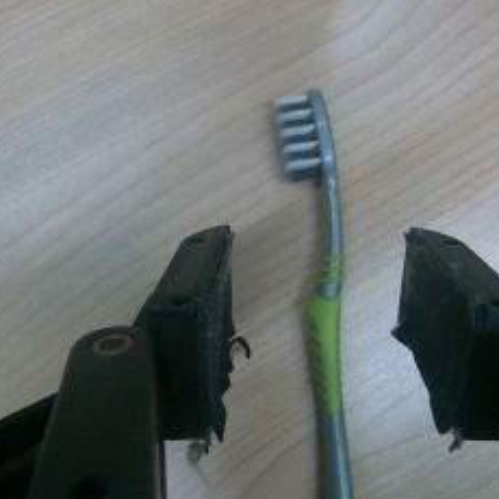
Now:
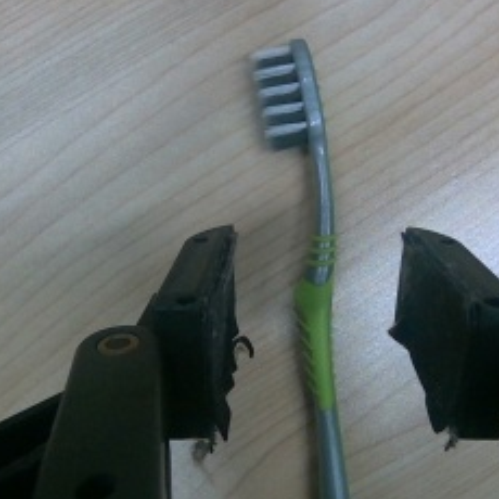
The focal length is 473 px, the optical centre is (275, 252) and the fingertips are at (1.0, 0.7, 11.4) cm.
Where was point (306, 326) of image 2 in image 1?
[318, 336]
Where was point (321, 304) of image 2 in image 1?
[331, 317]
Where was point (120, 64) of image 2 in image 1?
[161, 105]
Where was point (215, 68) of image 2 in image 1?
[243, 111]
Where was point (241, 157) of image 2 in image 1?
[263, 187]
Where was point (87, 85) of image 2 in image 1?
[132, 123]
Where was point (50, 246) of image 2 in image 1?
[91, 260]
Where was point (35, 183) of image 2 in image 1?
[82, 204]
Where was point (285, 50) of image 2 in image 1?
[303, 98]
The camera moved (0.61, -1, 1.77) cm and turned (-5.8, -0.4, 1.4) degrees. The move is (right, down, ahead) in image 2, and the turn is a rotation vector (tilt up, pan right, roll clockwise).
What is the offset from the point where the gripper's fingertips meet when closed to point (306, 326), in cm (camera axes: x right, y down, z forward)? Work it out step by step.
Match in image 1: (318, 336)
Lens distortion: small
Without the rotation = (318, 336) rotated by (5.8, 0.4, -1.4) degrees = (322, 286)
Parallax in y = 286 - 326 = -40 px
Pixels from centre = 286 - 252 = 34 px
Depth = (focal length * move down - pixels from centre * move ahead) / parallax = (473 * (-1) - 34 * 1.77) / (-40) = (-473 - 60.18) / (-40) = -533.18 / (-40) = 13.3 cm
Right of the camera = (x - centre x) * depth / focal length = (306 - 275) * 13.3 / 473 = 0.9 cm
Down from the camera = (y - centre y) * depth / focal length = (326 - 252) * 13.3 / 473 = 2.1 cm
Offset = (right, down, depth) - fingertips = (0.9, 2.1, 13.3) - (1.0, 0.7, 11.4) = (-0.1, 1.4, 1.9) cm
If I closed now, would that point be between the fingertips? no
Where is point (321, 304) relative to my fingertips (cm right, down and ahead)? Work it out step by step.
Match in image 1: (331, 317)
Lens distortion: small
Without the rotation = (331, 317) rotated by (5.8, 0.4, -1.4) degrees = (335, 267)
Parallax in y = 267 - 304 = -37 px
Pixels from centre = 267 - 252 = 15 px
Depth = (focal length * move down - pixels from centre * move ahead) / parallax = (473 * (-1) - 15 * 1.77) / (-37) = (-473 - 26.55) / (-37) = -499.55 / (-37) = 13.5 cm
Right of the camera = (x - centre x) * depth / focal length = (321 - 275) * 13.5 / 473 = 1.3 cm
Down from the camera = (y - centre y) * depth / focal length = (304 - 252) * 13.5 / 473 = 1.5 cm
Offset = (right, down, depth) - fingertips = (1.3, 1.5, 13.5) - (1.0, 0.7, 11.4) = (0.3, 0.8, 2.1) cm
If I closed now, would that point be between the fingertips? no
